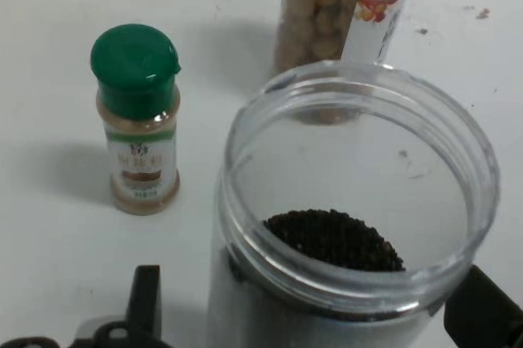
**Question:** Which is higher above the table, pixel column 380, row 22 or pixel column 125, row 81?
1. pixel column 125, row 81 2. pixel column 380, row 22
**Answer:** 1

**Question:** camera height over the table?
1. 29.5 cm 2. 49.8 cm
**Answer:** 1

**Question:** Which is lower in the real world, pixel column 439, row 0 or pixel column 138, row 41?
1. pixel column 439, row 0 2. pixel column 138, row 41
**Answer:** 1

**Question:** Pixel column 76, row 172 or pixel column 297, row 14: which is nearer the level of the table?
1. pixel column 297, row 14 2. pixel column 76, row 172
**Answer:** 2

